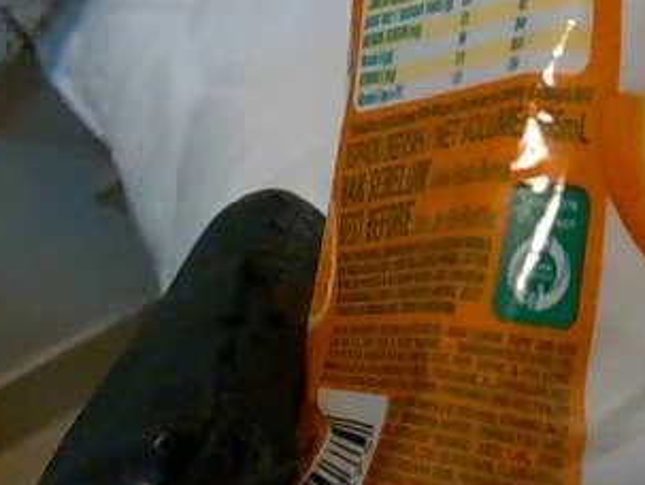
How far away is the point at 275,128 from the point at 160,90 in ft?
0.23

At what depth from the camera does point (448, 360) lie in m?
0.06

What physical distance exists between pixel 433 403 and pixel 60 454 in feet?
0.09

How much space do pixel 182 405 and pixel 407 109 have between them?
0.091 feet

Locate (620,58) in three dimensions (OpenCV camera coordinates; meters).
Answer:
(0.021, -0.013, 0.059)

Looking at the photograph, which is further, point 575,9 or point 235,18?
point 235,18

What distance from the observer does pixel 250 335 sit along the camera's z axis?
0.236ft

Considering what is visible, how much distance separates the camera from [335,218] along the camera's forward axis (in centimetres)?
7.3

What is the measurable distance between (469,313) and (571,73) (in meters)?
0.02

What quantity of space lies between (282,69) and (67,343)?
0.71 metres

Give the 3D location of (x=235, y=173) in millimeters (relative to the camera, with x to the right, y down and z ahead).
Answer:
(-30, -25, 308)

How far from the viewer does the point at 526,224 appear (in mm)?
59

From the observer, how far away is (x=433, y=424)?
0.06m

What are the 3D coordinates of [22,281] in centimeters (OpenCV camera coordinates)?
(-28.4, 3.5, 88.6)

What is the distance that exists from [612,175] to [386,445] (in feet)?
0.08

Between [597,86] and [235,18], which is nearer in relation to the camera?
[597,86]

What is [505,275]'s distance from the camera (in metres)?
0.06

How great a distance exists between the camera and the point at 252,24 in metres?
0.33

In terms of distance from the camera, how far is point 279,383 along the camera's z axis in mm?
72

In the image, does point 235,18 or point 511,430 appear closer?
point 511,430

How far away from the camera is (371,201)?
69 millimetres
